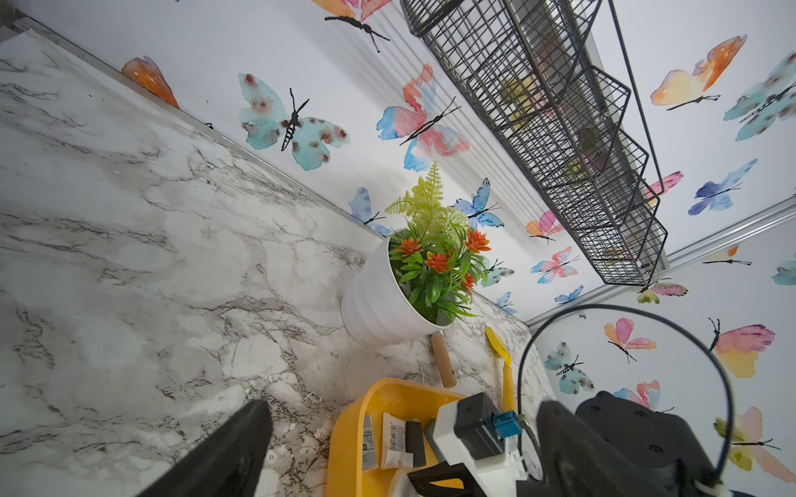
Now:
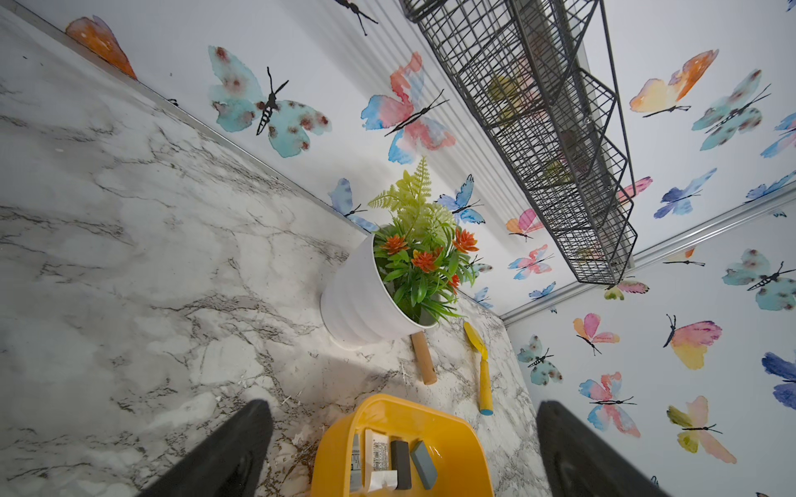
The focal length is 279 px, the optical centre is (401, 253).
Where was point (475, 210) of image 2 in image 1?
[493, 213]
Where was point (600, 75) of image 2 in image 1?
[613, 71]
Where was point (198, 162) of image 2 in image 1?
[230, 178]
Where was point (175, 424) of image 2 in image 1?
[209, 412]
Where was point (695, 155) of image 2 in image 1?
[730, 147]
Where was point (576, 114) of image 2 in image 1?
[591, 112]
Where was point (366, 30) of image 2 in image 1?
[379, 47]
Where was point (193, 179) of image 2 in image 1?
[225, 193]
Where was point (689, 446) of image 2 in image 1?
[741, 463]
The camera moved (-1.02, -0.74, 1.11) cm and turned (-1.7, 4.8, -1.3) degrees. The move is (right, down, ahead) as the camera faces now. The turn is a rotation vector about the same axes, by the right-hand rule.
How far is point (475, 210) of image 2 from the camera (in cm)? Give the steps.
Same point in image 1: (493, 213)
Lens distortion: small
Without the rotation = (493, 213) rotated by (1.7, -4.8, 1.3) degrees = (469, 207)
Disparity in x = 469 - 475 = -6 px, too small to triangulate
Estimated depth ≈ 59.2 cm
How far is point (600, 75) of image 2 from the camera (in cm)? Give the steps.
Same point in image 1: (613, 71)
Lens distortion: small, but non-square pixels can throw off triangulation
Estimated depth ≈ 38.7 cm
